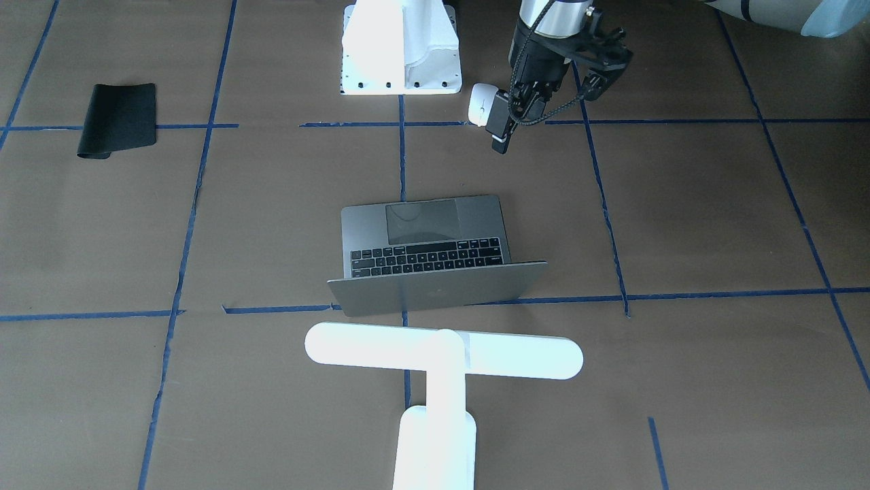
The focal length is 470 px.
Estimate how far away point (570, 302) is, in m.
0.850
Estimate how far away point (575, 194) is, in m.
0.949
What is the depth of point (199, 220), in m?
0.884
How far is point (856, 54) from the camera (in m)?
1.141
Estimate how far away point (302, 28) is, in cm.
109.6
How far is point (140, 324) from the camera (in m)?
0.804
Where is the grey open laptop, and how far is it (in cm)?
(380, 265), 85.2 cm
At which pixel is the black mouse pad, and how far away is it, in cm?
(119, 117), 97.0 cm
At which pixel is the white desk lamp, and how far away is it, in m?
(436, 447), 0.422 m
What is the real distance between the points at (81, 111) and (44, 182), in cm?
16.9
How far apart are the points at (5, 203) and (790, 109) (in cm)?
164.0
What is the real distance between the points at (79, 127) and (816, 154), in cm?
155.1
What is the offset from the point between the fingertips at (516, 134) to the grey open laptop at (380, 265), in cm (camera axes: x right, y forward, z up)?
-21.6, 17.6, -19.5
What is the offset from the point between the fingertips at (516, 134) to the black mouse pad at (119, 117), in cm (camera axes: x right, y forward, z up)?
-77.1, 29.4, 10.7
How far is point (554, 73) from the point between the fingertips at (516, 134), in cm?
13.2
